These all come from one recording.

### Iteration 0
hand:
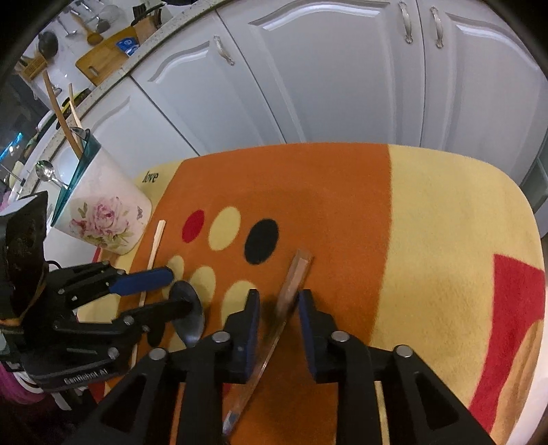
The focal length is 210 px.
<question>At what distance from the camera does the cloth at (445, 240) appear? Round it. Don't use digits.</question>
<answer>ten centimetres</answer>
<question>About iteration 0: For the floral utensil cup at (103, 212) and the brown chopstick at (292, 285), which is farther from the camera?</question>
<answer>the floral utensil cup</answer>

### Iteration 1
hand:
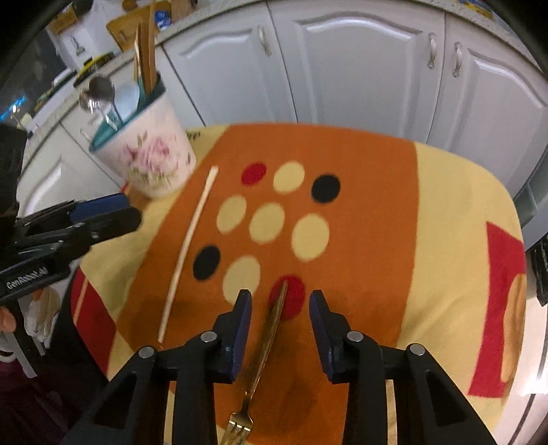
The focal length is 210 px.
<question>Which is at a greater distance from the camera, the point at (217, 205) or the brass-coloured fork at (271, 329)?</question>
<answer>the point at (217, 205)</answer>

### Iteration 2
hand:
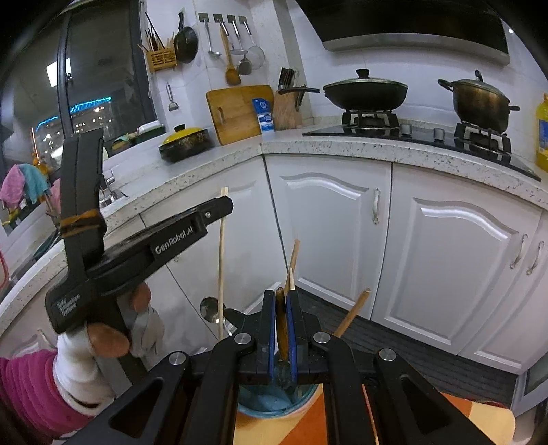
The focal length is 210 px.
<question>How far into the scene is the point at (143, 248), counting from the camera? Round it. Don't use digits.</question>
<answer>nine centimetres</answer>
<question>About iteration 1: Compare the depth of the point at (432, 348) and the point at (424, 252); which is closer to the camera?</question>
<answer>the point at (432, 348)</answer>
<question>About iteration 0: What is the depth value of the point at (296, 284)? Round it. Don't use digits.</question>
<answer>thirteen centimetres</answer>

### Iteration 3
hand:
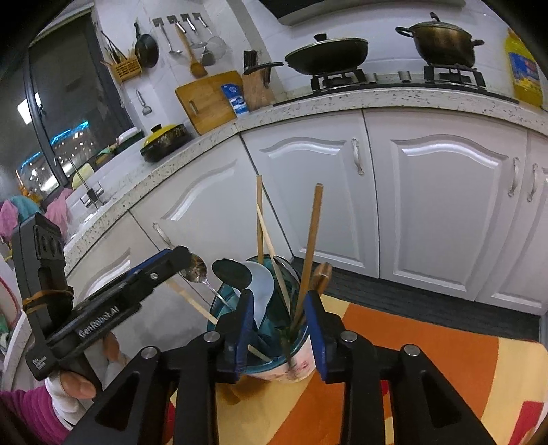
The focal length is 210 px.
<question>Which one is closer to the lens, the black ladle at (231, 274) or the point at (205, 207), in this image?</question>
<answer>the black ladle at (231, 274)</answer>
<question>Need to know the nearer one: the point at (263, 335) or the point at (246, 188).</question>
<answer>the point at (263, 335)</answer>
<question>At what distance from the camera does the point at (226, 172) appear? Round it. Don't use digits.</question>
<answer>sixty-nine centimetres</answer>
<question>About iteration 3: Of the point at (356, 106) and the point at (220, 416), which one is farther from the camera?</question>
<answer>the point at (356, 106)</answer>
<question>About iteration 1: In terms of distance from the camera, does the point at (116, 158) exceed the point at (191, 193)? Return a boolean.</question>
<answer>false</answer>
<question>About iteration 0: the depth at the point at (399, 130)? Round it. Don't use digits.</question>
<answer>forty-six centimetres</answer>
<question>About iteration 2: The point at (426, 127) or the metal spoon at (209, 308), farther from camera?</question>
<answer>the point at (426, 127)</answer>
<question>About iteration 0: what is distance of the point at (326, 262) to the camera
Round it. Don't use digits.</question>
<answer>thirteen centimetres</answer>
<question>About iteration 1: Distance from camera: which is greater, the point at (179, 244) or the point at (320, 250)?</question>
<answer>the point at (179, 244)</answer>
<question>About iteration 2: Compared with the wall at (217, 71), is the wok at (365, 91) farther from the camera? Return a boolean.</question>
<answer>false</answer>
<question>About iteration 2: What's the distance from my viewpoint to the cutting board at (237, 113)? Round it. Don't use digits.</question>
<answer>eighty-five centimetres</answer>
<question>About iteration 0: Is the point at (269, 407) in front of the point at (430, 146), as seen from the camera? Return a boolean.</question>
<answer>true</answer>
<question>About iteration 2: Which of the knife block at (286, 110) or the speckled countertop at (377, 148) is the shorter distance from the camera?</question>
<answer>the speckled countertop</answer>
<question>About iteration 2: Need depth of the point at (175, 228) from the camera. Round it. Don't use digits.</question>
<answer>eleven centimetres</answer>
